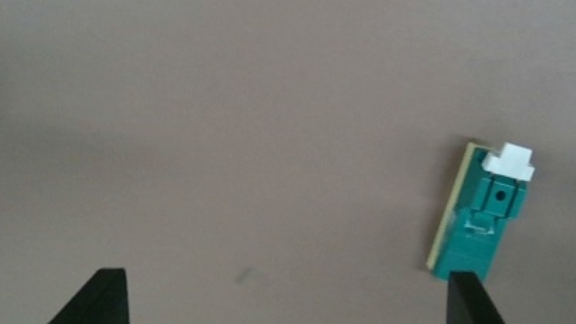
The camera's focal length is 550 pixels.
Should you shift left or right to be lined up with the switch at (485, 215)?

Going by the photo, right.

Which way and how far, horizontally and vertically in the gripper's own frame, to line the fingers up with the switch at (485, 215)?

It's 150mm right and 66mm down.

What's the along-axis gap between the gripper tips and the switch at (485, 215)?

Something like 294mm.

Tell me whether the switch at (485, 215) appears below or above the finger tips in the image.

The switch at (485, 215) appears above the finger tips in the image.

